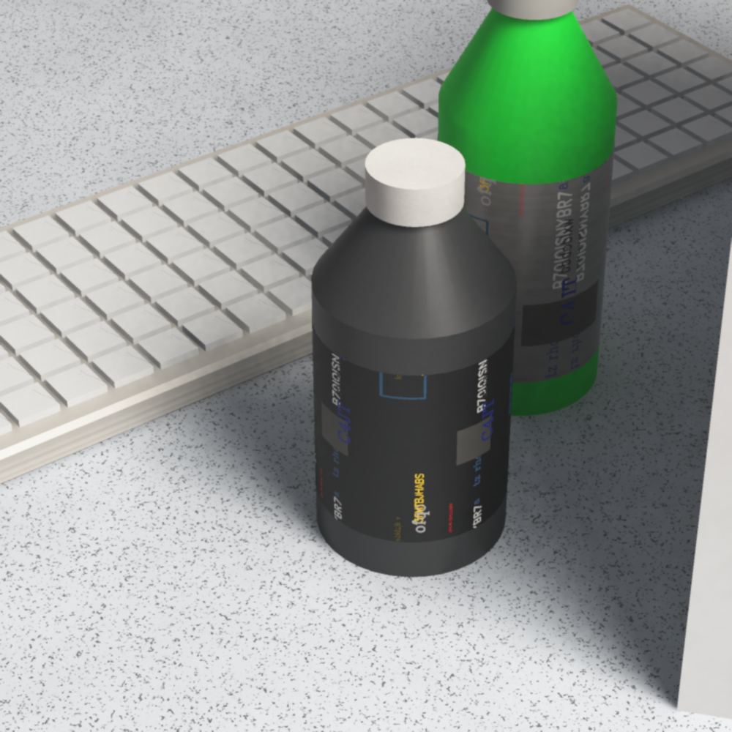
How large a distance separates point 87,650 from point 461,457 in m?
0.132

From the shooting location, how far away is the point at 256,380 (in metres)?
0.781

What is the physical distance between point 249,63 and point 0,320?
0.802ft

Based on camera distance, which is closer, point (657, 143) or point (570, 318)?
point (570, 318)

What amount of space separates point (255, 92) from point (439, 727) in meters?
0.398

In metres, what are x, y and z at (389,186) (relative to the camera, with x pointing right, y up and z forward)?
(0.007, 0.053, 0.628)

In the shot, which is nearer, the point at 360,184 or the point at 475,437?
the point at 475,437

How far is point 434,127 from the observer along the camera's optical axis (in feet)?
2.940

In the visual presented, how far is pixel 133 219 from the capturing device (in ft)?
2.751

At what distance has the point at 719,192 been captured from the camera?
886mm

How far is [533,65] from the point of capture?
69.3cm

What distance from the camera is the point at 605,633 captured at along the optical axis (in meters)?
0.672

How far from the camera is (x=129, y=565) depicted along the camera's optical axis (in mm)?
699

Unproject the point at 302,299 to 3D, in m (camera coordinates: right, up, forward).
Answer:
(-0.024, 0.025, 0.793)

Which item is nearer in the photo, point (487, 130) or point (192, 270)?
point (487, 130)

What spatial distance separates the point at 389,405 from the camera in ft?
2.144

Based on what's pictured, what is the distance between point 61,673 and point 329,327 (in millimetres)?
135
